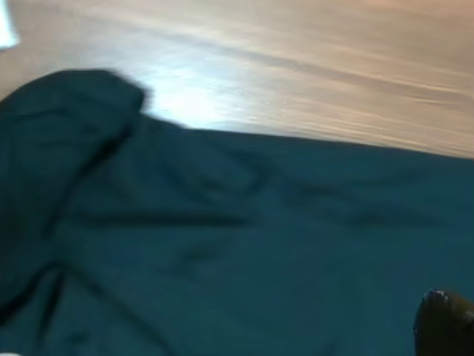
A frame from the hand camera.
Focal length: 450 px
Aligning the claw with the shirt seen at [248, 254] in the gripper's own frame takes 4.0 cm to the right and 21.8 cm down.
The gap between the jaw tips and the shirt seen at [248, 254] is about 35.5 cm.
